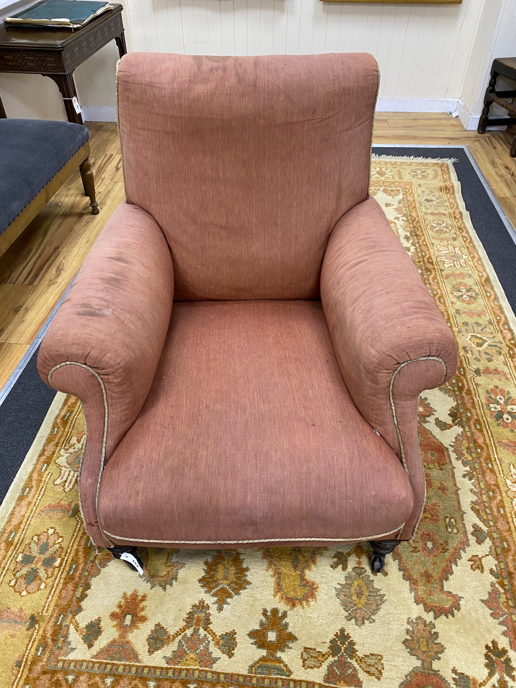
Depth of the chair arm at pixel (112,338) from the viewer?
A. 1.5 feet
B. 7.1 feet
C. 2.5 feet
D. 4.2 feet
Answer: D
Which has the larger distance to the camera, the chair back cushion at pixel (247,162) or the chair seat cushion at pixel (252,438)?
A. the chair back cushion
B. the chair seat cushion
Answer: A
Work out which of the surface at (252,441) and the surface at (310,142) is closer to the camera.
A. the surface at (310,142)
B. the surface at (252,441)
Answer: B
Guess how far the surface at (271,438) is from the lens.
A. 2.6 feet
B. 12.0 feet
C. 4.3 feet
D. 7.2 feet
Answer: C
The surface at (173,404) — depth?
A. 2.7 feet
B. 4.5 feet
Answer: B
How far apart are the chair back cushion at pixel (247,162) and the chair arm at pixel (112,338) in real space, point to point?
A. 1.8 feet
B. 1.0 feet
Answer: A
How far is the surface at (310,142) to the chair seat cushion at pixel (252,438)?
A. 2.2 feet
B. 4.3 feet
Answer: A
